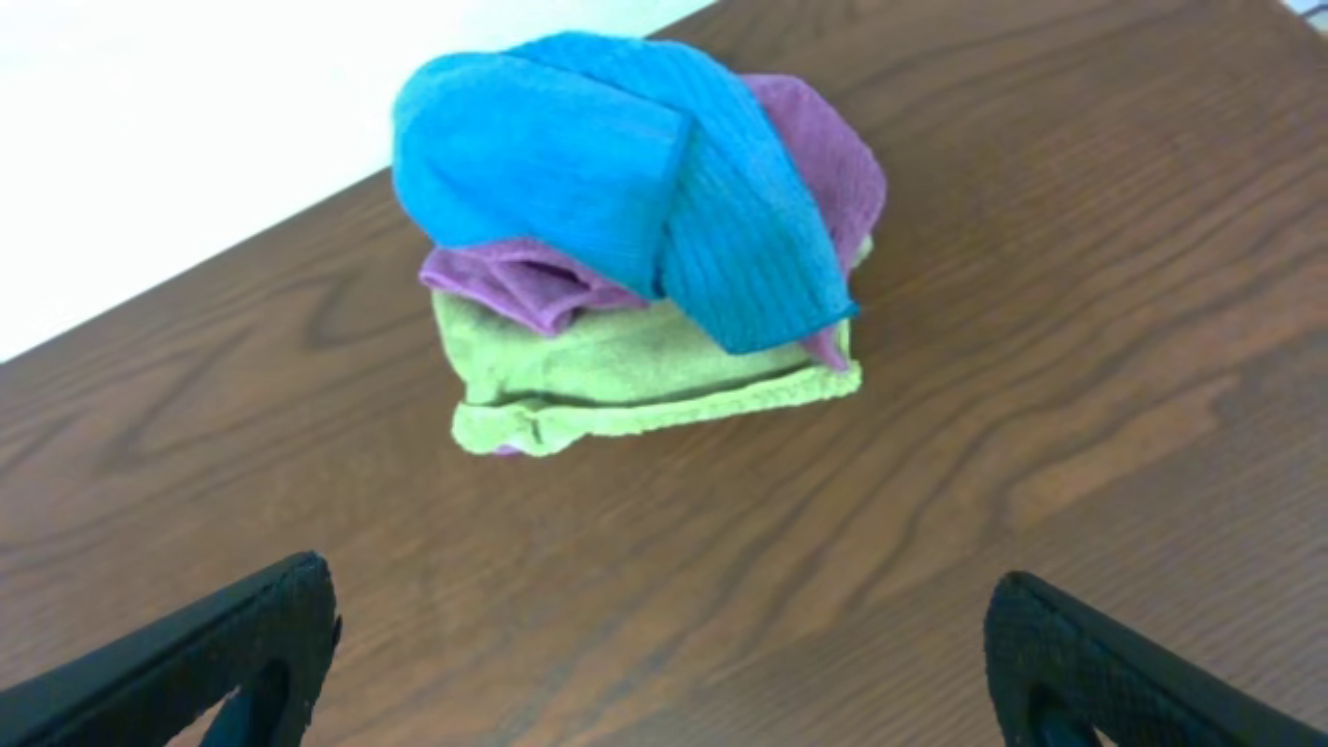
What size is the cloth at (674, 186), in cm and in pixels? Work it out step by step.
True size ≈ 18.9 cm
Endpoints: (404, 87), (829, 243)
Size in pixels = √((829 - 404)² + (243 - 87)²) = 453 px
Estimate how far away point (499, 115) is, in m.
0.26
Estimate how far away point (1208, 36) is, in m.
0.35
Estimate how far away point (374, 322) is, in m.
0.39
